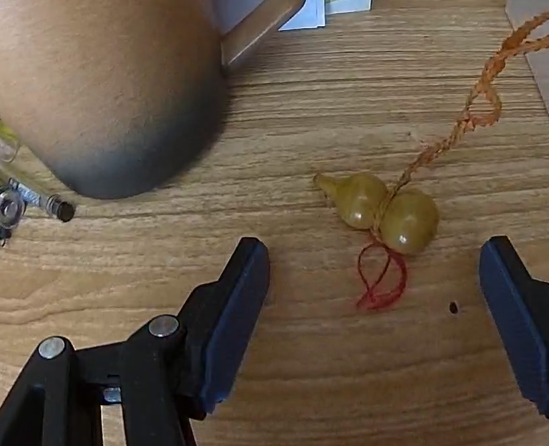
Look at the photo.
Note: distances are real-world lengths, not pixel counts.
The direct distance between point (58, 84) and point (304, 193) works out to 87 millimeters.
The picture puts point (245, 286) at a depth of 99 millimeters.
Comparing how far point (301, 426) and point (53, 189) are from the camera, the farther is point (53, 189).
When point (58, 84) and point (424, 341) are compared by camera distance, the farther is point (424, 341).
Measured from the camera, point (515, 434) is 99 millimeters away.
